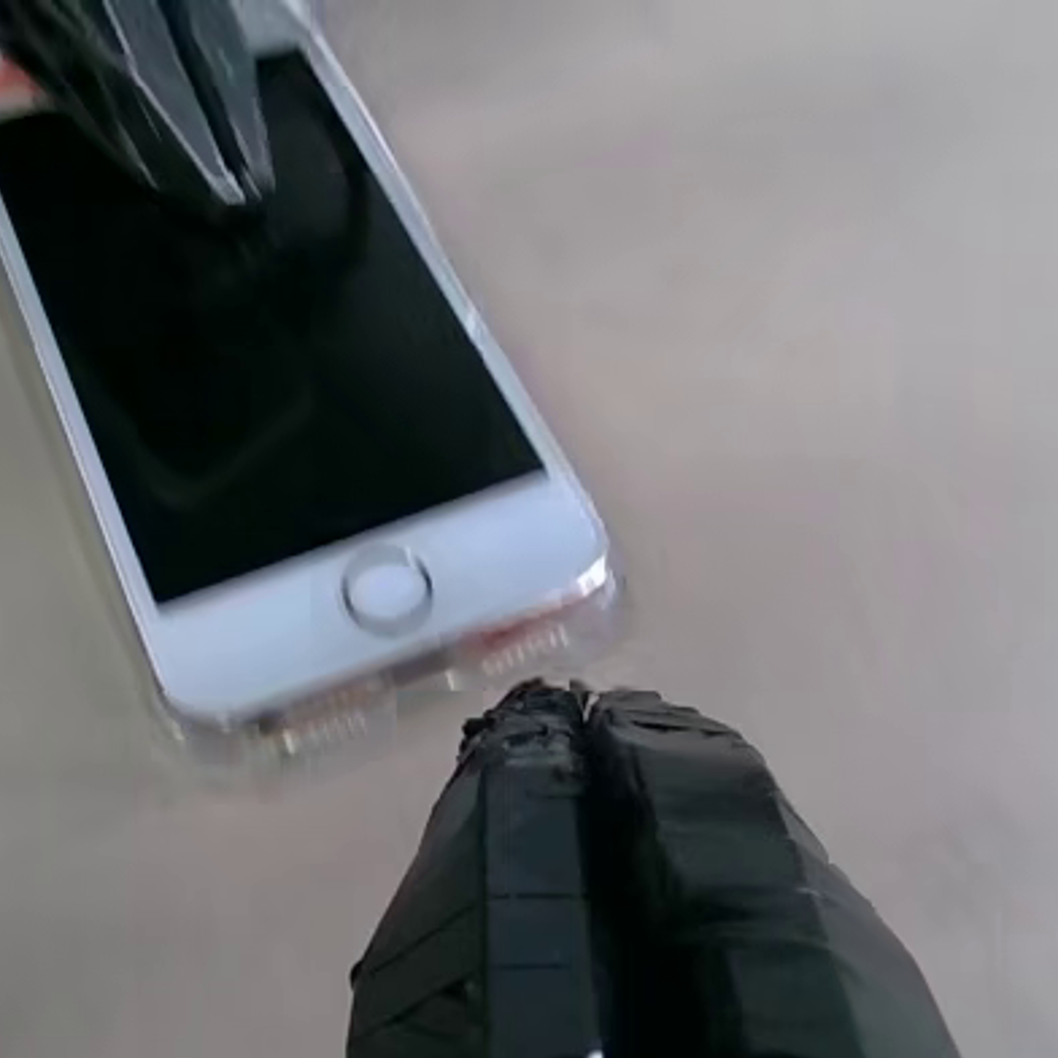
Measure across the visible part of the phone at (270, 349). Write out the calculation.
Actual size ≈ 5.5 cm
Edge pixels: (63, 431), (454, 277)
Size in the image = sqrt((454 - 63)^2 + (431 - 277)^2) = 420 px
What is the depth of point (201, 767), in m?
0.126
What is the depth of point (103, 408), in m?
0.127
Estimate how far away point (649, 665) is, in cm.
13.4
